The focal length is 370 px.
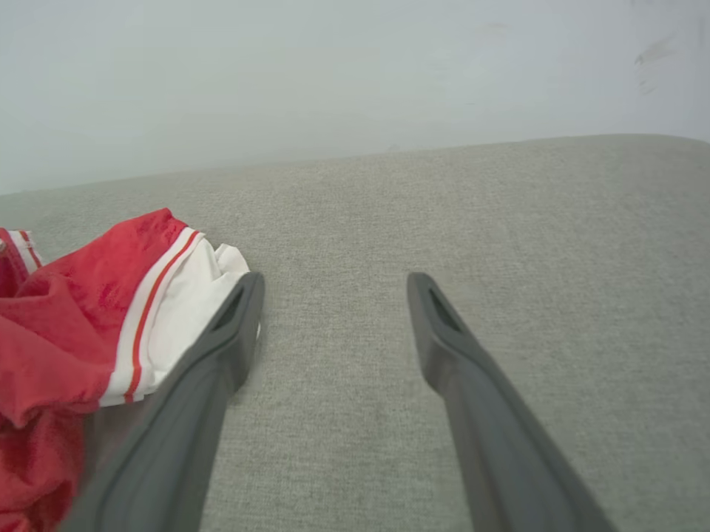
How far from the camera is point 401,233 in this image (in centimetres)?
27.5

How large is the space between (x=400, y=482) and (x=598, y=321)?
5.54 inches

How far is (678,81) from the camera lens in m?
0.497

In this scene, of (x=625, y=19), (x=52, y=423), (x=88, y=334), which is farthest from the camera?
(x=625, y=19)

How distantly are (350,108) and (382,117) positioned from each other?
0.164ft

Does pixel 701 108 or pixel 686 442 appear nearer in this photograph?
pixel 686 442

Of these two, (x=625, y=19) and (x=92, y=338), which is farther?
(x=625, y=19)

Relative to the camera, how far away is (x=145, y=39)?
481mm

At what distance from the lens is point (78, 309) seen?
200 millimetres

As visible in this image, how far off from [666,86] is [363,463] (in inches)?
25.26

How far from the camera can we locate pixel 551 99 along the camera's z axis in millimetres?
523

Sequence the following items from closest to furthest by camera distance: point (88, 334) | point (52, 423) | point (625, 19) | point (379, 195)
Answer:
point (52, 423) → point (88, 334) → point (379, 195) → point (625, 19)

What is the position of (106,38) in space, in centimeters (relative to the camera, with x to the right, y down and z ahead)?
(-35.9, -33.1, 48.1)

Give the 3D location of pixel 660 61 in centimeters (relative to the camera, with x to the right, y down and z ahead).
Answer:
(40.8, -27.3, 48.2)

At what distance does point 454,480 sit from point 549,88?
54.5 centimetres

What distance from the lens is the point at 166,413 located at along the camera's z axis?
62mm

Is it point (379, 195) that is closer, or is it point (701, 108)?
point (379, 195)

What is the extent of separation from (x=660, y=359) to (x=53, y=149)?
2.838 ft

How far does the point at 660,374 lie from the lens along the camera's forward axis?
18.3 cm

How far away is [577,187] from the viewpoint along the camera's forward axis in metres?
0.304

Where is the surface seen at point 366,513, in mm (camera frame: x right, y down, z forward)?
(5, 105, 152)

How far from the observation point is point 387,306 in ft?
0.742

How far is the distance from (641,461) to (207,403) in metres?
0.186
